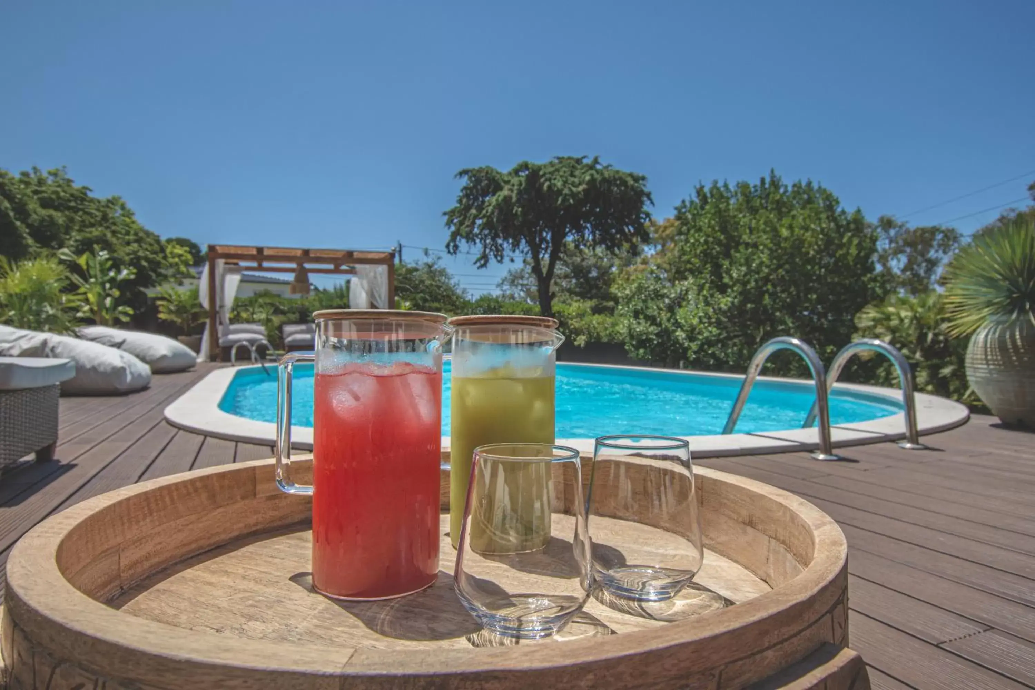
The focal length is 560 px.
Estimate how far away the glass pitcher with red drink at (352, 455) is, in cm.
64.6
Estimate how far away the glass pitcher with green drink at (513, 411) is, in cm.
81.0
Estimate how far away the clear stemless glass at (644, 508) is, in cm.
62.5
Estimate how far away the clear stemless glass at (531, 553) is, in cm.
54.7
